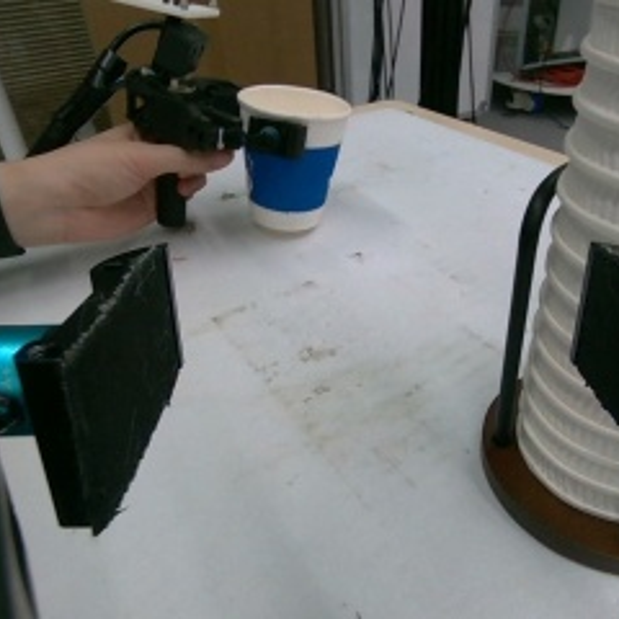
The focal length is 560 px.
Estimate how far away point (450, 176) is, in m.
0.532
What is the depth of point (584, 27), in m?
3.111
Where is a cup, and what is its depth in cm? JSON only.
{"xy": [292, 117], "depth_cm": 37.4}
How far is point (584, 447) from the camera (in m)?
0.204
